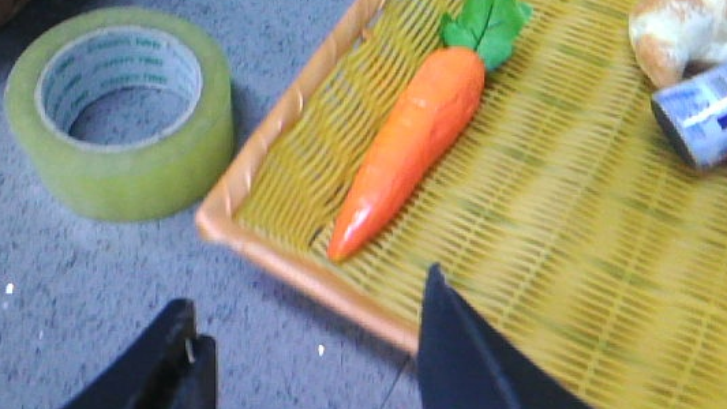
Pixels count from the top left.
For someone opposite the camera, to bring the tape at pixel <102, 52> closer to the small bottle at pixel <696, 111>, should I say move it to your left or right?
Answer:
Left
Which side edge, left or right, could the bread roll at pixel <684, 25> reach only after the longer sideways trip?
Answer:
Left
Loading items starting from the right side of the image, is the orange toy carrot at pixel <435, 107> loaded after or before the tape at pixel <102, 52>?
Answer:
Before
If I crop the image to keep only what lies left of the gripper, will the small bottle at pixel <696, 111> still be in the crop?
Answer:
No
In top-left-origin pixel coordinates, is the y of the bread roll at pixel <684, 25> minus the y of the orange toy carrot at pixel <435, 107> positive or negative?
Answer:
Negative
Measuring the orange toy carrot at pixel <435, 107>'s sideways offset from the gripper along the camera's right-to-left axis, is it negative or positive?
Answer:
Negative
